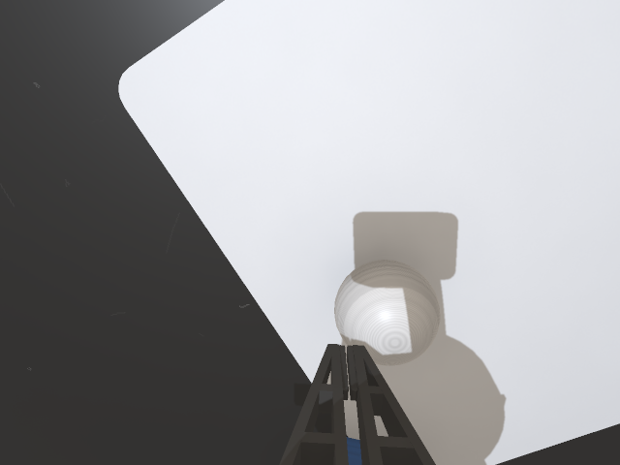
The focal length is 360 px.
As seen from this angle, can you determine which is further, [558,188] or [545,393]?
[545,393]

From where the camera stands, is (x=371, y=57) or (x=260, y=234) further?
(x=260, y=234)

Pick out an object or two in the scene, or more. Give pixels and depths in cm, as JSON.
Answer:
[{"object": "ball", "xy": [387, 311], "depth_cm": 11.9}]

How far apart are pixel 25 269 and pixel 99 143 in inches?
2.85

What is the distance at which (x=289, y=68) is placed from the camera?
129mm

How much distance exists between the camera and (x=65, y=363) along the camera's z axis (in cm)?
17.9

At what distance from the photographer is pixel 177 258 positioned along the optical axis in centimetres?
15.7

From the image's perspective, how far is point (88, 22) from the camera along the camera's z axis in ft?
0.419

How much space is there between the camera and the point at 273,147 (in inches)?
5.47

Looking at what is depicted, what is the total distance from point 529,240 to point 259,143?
11.7cm

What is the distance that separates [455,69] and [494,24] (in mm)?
18

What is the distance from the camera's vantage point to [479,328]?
0.161 m

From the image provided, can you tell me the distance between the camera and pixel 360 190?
5.63 inches

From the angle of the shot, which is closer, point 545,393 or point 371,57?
point 371,57

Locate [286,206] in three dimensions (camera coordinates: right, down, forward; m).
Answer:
(-0.010, -0.011, 0.147)

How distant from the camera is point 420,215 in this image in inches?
5.72

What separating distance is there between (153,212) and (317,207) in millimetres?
69

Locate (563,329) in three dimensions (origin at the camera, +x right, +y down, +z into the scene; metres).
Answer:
(0.114, 0.044, 0.160)
